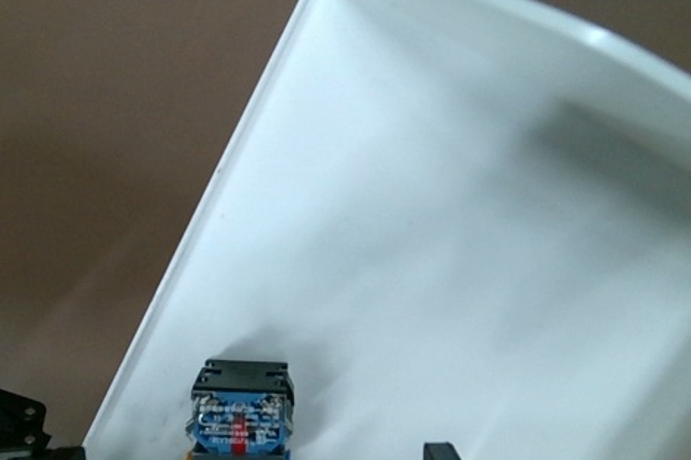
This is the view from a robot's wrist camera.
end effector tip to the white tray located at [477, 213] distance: 12cm
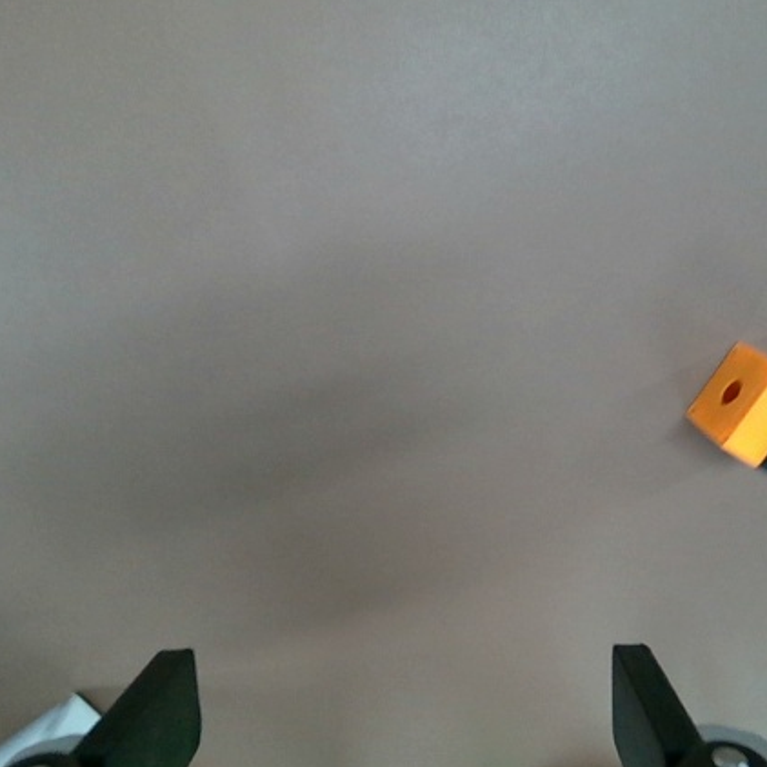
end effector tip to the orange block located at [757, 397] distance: 42cm
